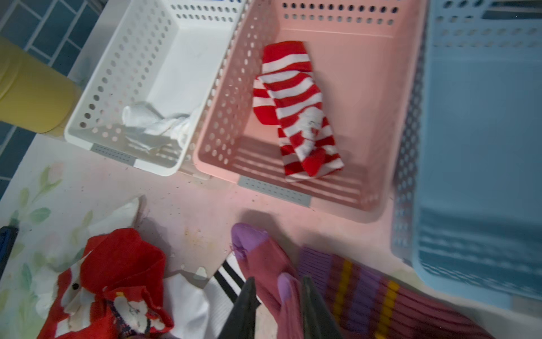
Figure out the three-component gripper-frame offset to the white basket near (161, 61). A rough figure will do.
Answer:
Left 219 millimeters, up 107 millimeters, forward 353 millimeters
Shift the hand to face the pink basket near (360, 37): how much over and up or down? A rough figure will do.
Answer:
Right 141 millimeters, up 138 millimeters
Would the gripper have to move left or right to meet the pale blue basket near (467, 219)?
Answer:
Right
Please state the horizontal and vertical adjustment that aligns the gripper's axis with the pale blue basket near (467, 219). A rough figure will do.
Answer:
Right 232 millimeters, down 58 millimeters
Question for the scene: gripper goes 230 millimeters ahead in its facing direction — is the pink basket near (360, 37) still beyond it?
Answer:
Yes
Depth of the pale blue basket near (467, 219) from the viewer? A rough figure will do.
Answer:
228 millimeters
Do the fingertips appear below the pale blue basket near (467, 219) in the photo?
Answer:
Yes
